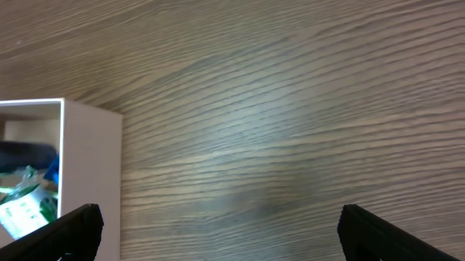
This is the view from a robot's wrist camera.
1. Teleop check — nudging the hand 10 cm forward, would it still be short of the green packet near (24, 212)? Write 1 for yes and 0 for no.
1
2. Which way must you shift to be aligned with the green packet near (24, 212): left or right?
left
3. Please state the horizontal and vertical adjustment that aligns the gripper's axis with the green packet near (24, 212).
left: 21.8 cm / down: 13.2 cm
